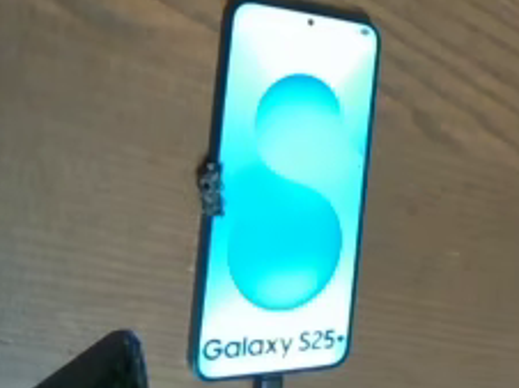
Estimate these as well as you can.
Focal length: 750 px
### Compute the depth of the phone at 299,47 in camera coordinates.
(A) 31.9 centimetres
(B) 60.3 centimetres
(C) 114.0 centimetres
(A) 31.9 centimetres

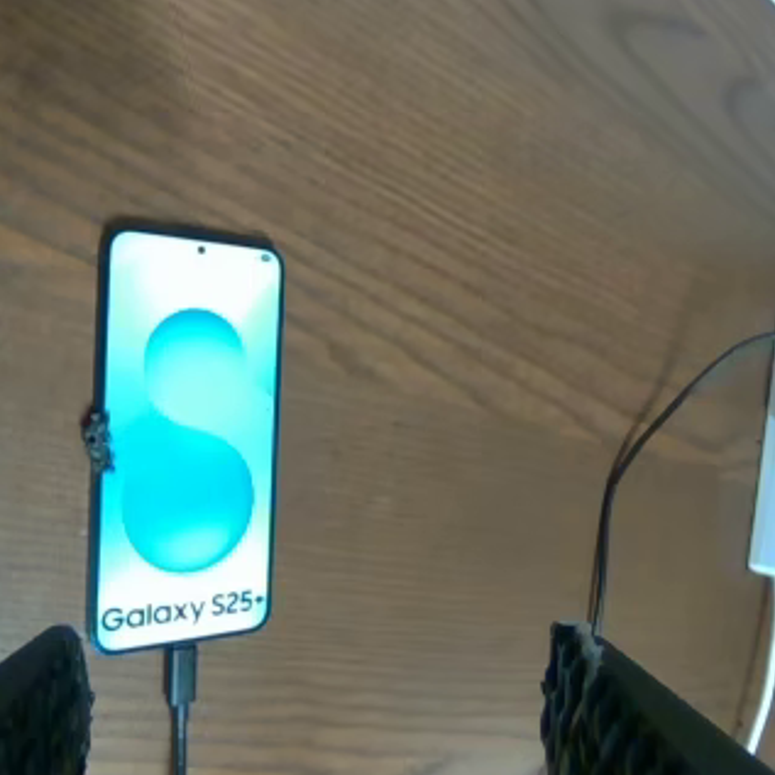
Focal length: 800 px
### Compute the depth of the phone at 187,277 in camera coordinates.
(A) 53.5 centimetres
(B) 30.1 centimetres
(B) 30.1 centimetres

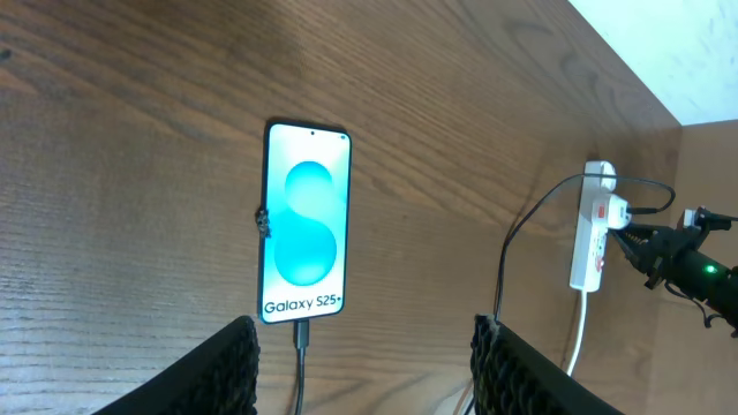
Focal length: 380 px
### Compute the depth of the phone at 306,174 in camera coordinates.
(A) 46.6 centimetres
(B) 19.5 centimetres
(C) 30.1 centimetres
(C) 30.1 centimetres

